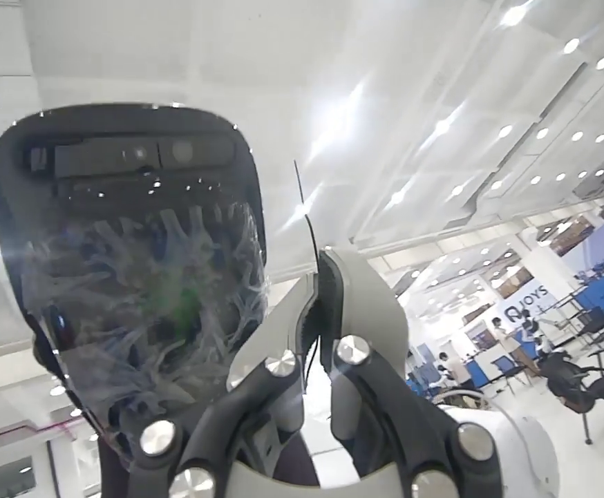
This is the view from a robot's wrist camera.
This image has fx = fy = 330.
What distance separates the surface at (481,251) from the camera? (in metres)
Close to 5.724 metres.

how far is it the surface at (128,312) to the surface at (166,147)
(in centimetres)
Estimated: 9.2 centimetres.

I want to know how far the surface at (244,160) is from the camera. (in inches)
Roughly 8.3 inches from the viewpoint.

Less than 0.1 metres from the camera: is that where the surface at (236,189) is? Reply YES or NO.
NO

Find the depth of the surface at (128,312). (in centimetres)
I'd say 16.7 centimetres.

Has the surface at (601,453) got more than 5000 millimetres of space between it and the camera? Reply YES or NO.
NO

